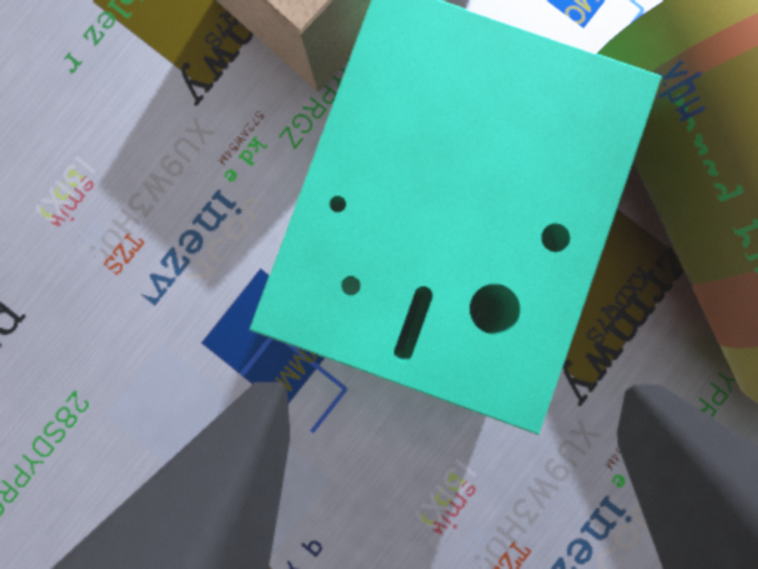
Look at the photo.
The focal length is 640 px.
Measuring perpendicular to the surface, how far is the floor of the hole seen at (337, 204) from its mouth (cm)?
roughly 0.7 cm
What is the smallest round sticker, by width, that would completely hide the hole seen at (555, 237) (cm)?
roughly 0.7 cm
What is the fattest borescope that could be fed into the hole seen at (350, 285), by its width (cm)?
roughly 0.5 cm
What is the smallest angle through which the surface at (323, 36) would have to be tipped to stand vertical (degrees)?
roughly 0 degrees
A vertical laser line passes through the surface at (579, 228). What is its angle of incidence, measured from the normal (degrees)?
roughly 0 degrees
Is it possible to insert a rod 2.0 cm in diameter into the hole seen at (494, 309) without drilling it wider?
no
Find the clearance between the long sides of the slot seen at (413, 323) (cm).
roughly 0.5 cm
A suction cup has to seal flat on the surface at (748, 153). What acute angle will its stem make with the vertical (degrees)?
roughly 35 degrees
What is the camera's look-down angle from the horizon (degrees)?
roughly 86 degrees
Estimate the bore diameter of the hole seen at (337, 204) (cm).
roughly 0.4 cm
